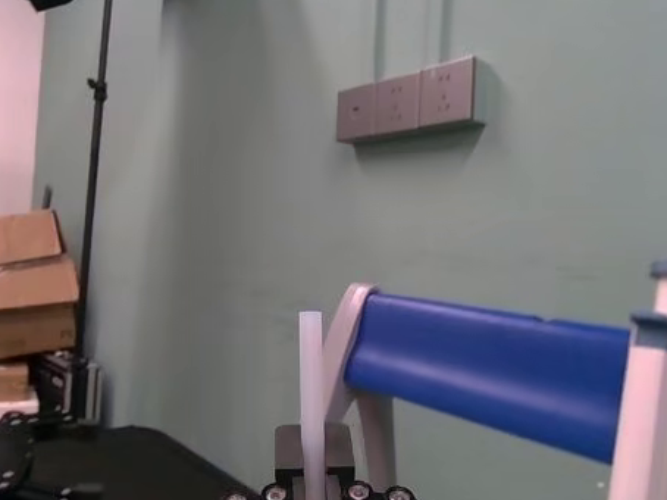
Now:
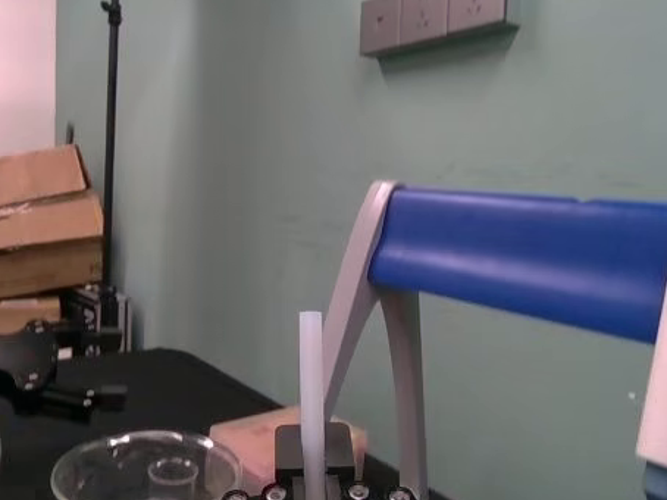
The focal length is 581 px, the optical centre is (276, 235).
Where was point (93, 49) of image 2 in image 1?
[75, 116]
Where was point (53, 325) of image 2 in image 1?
[30, 416]
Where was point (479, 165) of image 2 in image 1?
[450, 252]
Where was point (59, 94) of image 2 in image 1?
[38, 158]
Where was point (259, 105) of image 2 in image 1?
[238, 181]
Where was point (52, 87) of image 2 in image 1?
[31, 150]
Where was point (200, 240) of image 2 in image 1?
[175, 311]
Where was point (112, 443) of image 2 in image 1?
out of view
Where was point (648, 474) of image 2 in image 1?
out of view
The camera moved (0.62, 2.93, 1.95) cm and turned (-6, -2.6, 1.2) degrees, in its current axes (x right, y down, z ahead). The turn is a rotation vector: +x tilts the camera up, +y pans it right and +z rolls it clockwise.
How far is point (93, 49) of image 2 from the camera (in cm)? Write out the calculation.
In image 1: (75, 116)
Lens distortion: small
With the camera's turn undone = (75, 116) rotated by (6, 2.6, -1.2) degrees = (96, 57)
Disparity in y = 57 − 49 = 8 px, too small to triangulate
Estimated depth ≈ 216.0 cm
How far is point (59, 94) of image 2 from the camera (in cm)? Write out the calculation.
In image 1: (38, 158)
Lens distortion: small
With the camera's turn undone = (38, 158) rotated by (6, 2.6, -1.2) degrees = (62, 102)
Disparity in y = 102 − 94 = 8 px, too small to triangulate
Estimated depth ≈ 253.7 cm
